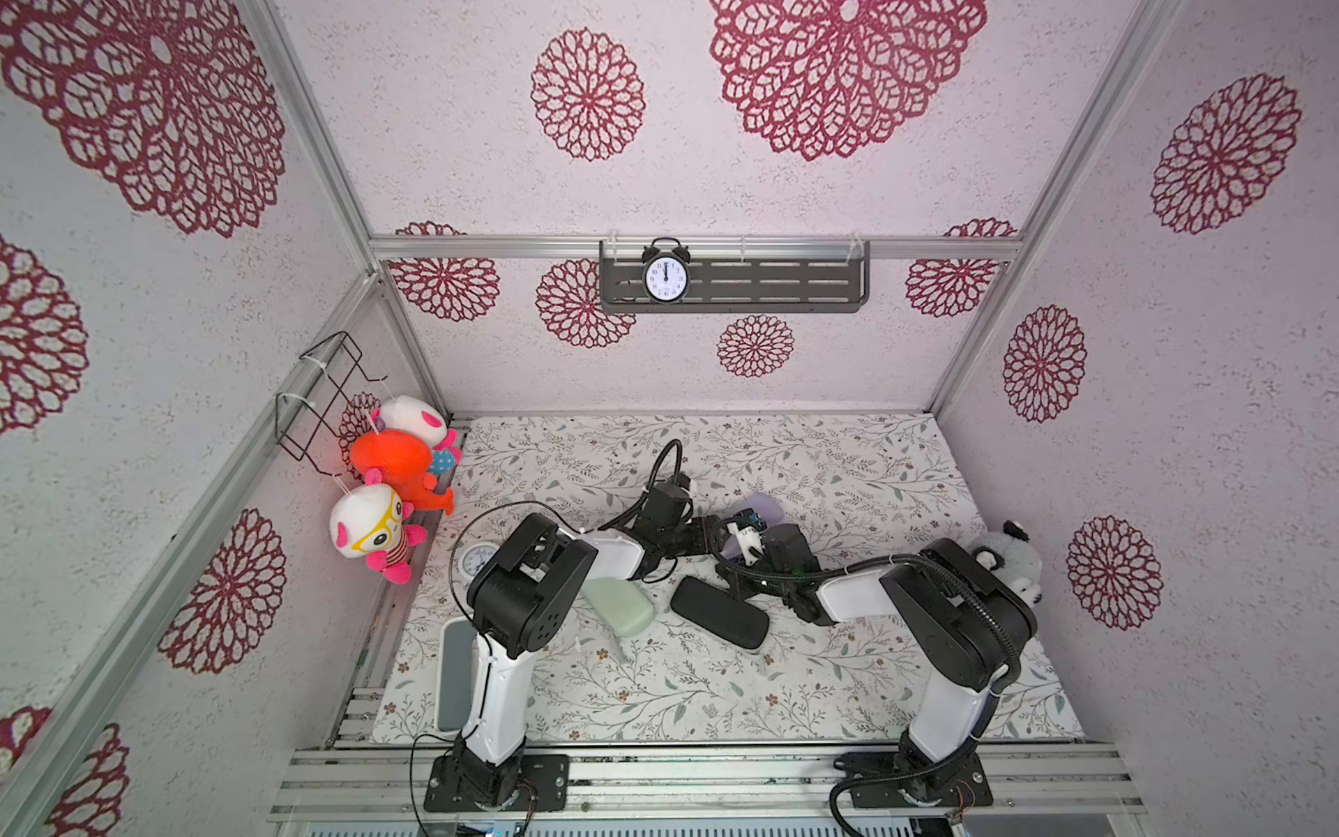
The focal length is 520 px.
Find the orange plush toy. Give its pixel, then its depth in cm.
(388, 456), 91.6 cm
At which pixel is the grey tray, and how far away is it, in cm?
(456, 643), 84.2 cm
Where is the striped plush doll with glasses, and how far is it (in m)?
(367, 520), 0.813 m
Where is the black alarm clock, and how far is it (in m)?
(667, 279), 0.920 m
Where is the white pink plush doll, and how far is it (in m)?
(404, 413), 0.961 m
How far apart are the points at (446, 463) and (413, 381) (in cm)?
22.9
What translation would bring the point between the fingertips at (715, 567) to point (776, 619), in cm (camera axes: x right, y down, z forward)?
10.3, 8.2, -5.4
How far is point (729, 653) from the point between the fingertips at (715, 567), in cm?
16.0
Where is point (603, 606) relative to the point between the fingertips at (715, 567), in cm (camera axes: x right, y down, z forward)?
-20.3, 5.6, -6.5
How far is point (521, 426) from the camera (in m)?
1.218
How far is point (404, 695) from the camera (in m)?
0.838
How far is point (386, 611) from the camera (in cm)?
95.1
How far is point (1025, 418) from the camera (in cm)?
98.6
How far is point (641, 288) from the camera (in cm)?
91.7
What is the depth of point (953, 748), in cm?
61.2
